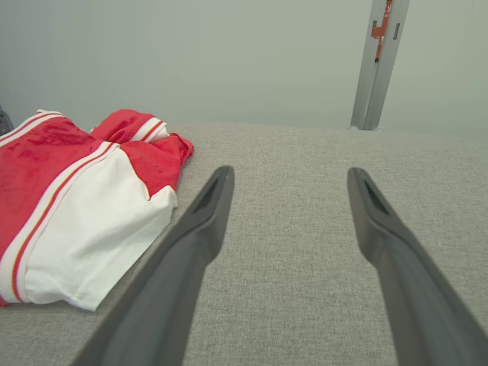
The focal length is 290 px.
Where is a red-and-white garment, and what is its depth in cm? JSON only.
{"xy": [54, 217], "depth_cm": 20.8}
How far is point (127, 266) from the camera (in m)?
0.210
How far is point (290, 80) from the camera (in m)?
0.714
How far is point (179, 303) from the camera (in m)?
0.065
